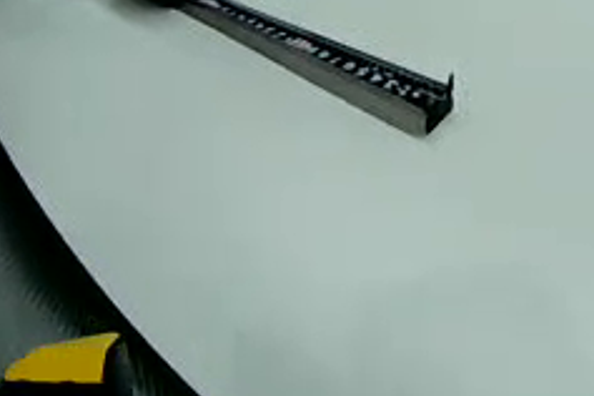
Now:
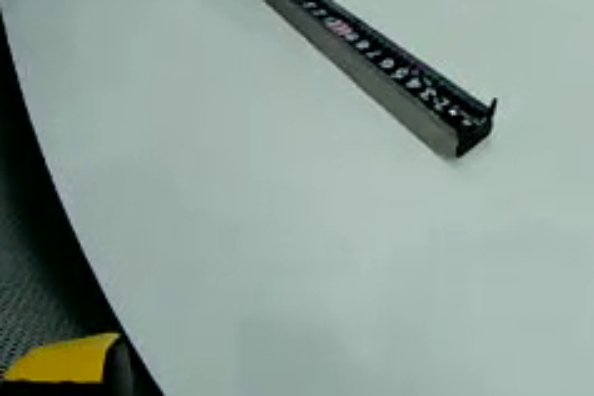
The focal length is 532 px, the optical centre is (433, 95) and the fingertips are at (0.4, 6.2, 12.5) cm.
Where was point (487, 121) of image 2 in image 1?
[448, 97]
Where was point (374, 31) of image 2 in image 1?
[332, 41]
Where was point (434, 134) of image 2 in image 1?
[402, 116]
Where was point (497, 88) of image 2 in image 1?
[450, 68]
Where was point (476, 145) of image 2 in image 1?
[442, 120]
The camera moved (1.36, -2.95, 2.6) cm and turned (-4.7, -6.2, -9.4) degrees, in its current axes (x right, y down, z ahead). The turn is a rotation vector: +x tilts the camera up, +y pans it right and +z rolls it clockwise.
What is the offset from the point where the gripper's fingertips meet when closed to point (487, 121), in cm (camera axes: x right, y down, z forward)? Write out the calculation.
Same point in image 1: (448, 97)
Lens distortion: small
Corrected for the turn = (448, 97) rotated by (4.7, 6.2, 9.4) degrees = (509, 60)
Disparity in y = 60 - 121 = -61 px
Pixels from centre = 60 - 95 = -35 px
Depth = (focal length * move down - pixels from centre * move ahead) / disparity = (532 * (-2.95) - (-35) * 2.6) / (-61) = (-1569.4 - (-91)) / (-61) = -1478.4 / (-61) = 24.2 cm
Right of the camera = (x - centre x) * depth / focal length = (487 - 433) * 24.2 / 532 = 2.5 cm
Down from the camera = (y - centre y) * depth / focal length = (121 - 95) * 24.2 / 532 = 1.2 cm
From the fingertips = (right, down, depth) - fingertips = (2.5, 1.2, 24.2) - (0.4, 6.2, 12.5) = (2.1, -5.0, 11.7) cm
Would closing now pinch that exact spot? no
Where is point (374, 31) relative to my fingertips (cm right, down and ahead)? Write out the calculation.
Same point in image 1: (332, 41)
Lens distortion: small
Corrected for the turn = (332, 41) rotated by (4.7, 6.2, 9.4) degrees = (403, -14)
Disparity in y = -14 - 31 = -45 px
Pixels from centre = -14 - 95 = -109 px
Depth = (focal length * move down - pixels from centre * move ahead) / disparity = (532 * (-2.95) - (-109) * 2.6) / (-45) = (-1569.4 - (-283.4)) / (-45) = -1286 / (-45) = 28.6 cm
Right of the camera = (x - centre x) * depth / focal length = (374 - 433) * 28.6 / 532 = -3.2 cm
Down from the camera = (y - centre y) * depth / focal length = (31 - 95) * 28.6 / 532 = -3.4 cm
From the fingertips = (right, down, depth) - fingertips = (-3.2, -3.4, 28.6) - (0.4, 6.2, 12.5) = (-3.6, -9.6, 16.1) cm
Would closing now pinch that exact spot? no
